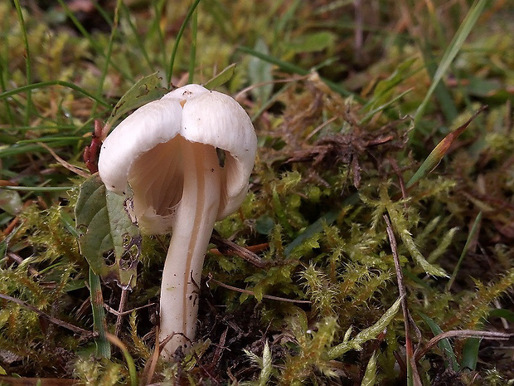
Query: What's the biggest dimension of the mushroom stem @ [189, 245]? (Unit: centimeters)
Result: 3.4
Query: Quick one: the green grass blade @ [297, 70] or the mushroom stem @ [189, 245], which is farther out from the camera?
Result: green grass blade
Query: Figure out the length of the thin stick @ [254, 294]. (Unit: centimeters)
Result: 1.8
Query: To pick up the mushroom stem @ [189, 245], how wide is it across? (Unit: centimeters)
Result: 0.6
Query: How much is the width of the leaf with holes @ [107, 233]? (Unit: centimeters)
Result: 1.0
